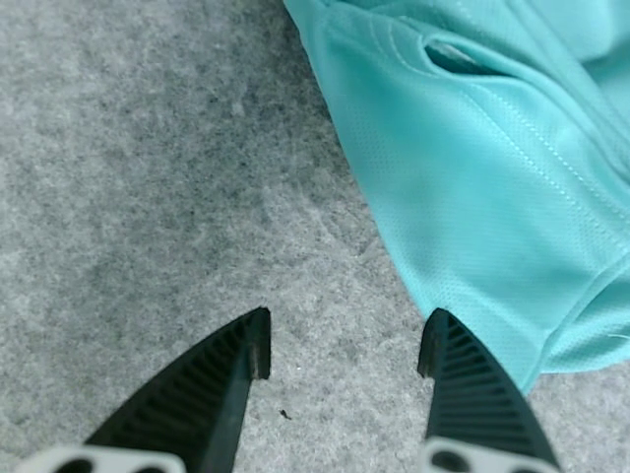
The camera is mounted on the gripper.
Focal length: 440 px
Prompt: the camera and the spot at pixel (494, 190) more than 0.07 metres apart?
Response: Yes

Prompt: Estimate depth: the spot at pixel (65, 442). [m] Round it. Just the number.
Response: 0.16

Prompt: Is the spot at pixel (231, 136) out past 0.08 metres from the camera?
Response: Yes

